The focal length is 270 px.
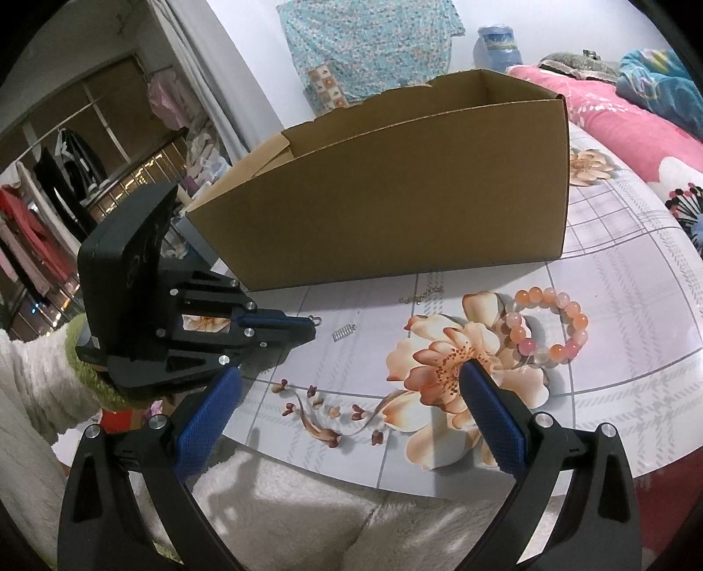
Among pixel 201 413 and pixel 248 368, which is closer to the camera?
pixel 201 413

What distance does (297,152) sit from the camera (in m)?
0.357

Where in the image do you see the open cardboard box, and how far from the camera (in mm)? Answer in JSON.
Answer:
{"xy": [395, 193], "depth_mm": 149}

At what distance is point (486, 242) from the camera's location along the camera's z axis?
6.24 inches

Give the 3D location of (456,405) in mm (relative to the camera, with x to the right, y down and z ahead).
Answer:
(57, 60, 124)

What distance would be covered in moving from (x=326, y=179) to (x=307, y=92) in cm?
222.3

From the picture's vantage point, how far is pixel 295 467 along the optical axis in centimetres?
13.6

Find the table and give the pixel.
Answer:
[637, 307]

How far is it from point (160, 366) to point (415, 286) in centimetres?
17.6

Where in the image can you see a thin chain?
[423,296]

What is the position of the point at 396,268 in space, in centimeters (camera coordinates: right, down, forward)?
(3.6, -1.7, 20.0)

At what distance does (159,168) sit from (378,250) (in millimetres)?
2832

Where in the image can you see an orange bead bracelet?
(545, 325)

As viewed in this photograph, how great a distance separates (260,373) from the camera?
0.198m

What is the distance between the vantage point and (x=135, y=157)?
1723mm

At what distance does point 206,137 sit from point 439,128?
86.03 inches

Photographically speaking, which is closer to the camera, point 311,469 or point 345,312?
point 311,469

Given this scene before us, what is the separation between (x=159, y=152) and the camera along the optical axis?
1.921m

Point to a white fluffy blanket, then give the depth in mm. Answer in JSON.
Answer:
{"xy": [307, 505], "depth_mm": 120}

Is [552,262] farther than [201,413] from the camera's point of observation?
Yes

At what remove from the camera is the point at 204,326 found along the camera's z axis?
27.6 centimetres

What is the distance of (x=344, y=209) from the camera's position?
16.7cm

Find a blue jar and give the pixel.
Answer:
(498, 44)
